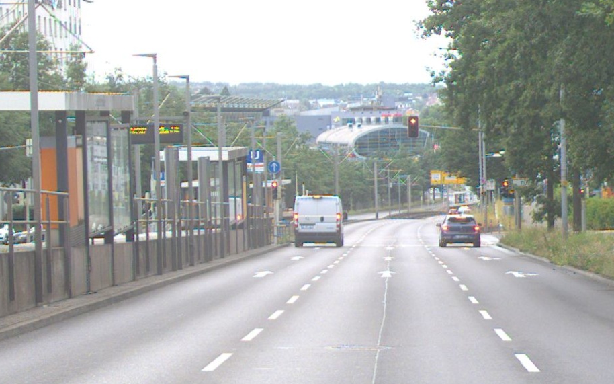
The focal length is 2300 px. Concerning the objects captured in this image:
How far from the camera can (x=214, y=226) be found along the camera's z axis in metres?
62.1

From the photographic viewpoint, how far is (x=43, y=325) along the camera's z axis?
3050 centimetres

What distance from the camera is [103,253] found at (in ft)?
134

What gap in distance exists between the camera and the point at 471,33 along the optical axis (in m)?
78.4

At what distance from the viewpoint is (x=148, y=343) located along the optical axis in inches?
1088
